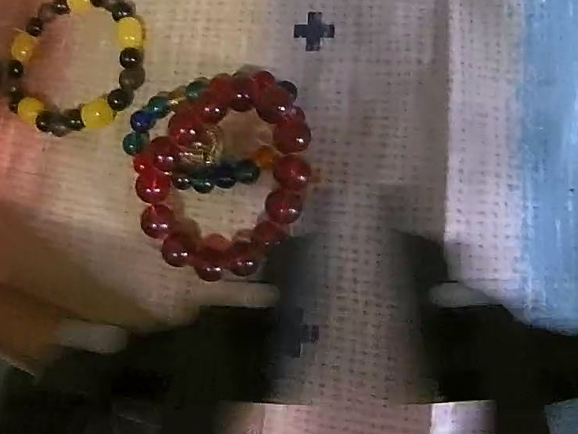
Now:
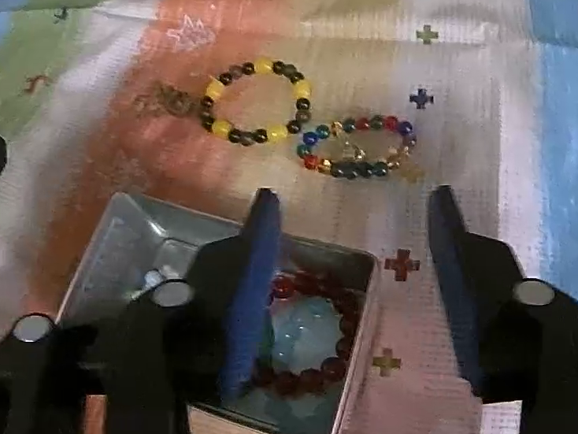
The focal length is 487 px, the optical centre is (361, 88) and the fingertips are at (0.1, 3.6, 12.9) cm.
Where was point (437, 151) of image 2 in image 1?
[341, 133]
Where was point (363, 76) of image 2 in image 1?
out of view
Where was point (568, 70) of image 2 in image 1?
out of view
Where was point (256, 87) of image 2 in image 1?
[73, 35]
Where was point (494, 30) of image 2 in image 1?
out of view
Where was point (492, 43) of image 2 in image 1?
out of view
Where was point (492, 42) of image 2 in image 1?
out of view
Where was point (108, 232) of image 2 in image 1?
out of view
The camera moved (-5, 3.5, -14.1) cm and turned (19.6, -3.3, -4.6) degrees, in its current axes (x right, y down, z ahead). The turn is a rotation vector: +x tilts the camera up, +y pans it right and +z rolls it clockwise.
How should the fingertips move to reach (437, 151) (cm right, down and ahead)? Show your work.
Same point in image 1: (341, 133)
Lens distortion: small
Corrected for the turn = (341, 133) rotated by (-19.6, 3.3, 4.6) degrees = (358, 313)
Parallax in y = 313 - 151 = 162 px
Pixels from centre = 313 - 88 = 225 px
Depth = (focal length · move down - pixels from centre · move ahead) / parallax = (487 · 3.5 - 225 · (-14.1)) / 162 = (1704.5 - (-3172.5)) / 162 = 4877 / 162 = 30.1 cm
Right of the camera = (x - centre x) · depth / focal length = (437 - 361) · 30.1 / 487 = 4.7 cm
Down from the camera = (y - centre y) · depth / focal length = (151 - 88) · 30.1 / 487 = 3.9 cm
From the fingertips = (right, down, depth) - fingertips = (4.7, 3.9, 30.1) - (0.1, 3.6, 12.9) = (4.6, 0.3, 17.2) cm
Would closing now pinch that exact spot? no
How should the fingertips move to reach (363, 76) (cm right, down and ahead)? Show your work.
Same point in image 1: out of view, so can't triangulate
Estimated depth ≈ 34.7 cm
Right of the camera = (x - centre x) · depth / focal length = (363 - 361) · 34.7 / 487 = 0.1 cm
Down from the camera = (y - centre y) · depth / focal length = (76 - 88) · 34.7 / 487 = -0.9 cm
From the fingertips = (right, down, depth) - fingertips = (0.1, -0.9, 34.7) - (0.1, 3.6, 12.9) = (0.0, -4.5, 21.8) cm
Would closing now pinch that exact spot? no
